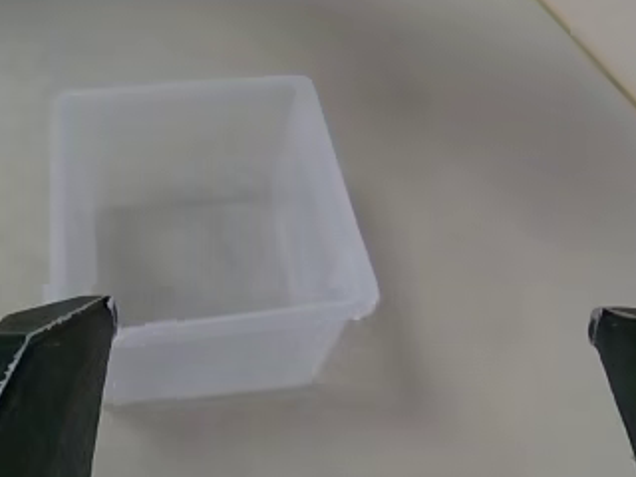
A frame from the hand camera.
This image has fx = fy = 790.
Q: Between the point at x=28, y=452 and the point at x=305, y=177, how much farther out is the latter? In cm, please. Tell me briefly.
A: Just about 19.5 cm.
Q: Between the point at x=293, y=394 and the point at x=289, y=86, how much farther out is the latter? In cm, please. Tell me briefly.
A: Just about 4.6 cm.
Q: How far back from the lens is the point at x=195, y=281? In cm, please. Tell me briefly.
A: 25.1 cm.
